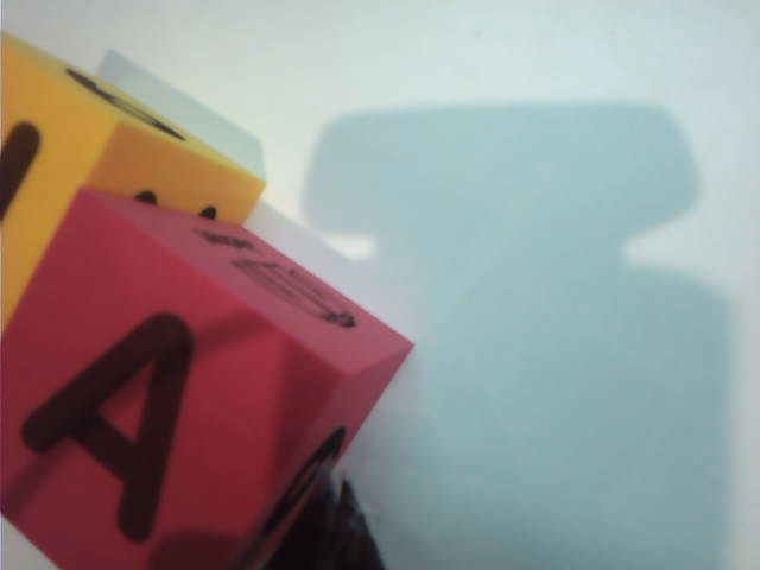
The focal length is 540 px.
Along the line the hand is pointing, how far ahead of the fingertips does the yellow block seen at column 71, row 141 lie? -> 1.8 cm
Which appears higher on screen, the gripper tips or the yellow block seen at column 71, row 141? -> the yellow block seen at column 71, row 141
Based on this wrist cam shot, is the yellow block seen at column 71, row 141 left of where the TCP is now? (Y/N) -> Y
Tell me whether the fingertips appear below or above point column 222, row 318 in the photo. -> below
